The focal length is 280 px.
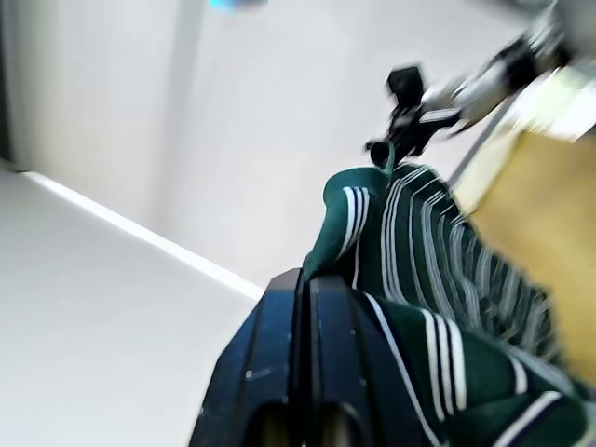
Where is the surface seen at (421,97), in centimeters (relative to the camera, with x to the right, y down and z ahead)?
(16.2, -19.9, 38.6)

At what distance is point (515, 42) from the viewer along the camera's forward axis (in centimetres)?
39.7

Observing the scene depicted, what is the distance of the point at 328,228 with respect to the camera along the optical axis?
0.313 feet

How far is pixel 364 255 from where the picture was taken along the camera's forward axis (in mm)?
109

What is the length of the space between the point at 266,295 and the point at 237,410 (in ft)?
0.092

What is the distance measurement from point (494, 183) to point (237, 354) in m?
0.789

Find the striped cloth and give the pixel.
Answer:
(419,280)

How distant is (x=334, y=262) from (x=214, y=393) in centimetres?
5.1

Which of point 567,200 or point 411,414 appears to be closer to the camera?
point 411,414

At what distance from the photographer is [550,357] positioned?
0.301m

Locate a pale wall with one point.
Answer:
(141, 141)

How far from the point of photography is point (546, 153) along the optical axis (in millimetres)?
549

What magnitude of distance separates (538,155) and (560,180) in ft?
0.406

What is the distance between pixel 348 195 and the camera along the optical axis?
105 mm

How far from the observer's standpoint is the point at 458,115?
39.2 cm

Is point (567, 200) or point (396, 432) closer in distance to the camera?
point (396, 432)

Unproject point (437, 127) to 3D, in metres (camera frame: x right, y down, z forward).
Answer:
(0.187, -0.161, 0.393)

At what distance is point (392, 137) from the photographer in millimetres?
410
